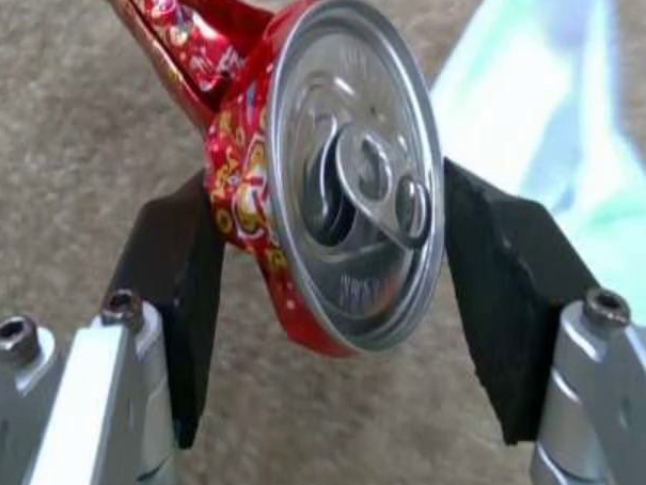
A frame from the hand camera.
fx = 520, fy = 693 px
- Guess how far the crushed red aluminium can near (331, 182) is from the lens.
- approx. 11.2 centimetres
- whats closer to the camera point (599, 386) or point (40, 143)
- point (599, 386)
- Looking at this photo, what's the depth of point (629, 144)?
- approx. 21.4 centimetres
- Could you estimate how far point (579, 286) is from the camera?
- approx. 9.2 centimetres
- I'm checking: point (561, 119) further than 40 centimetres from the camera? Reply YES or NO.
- NO
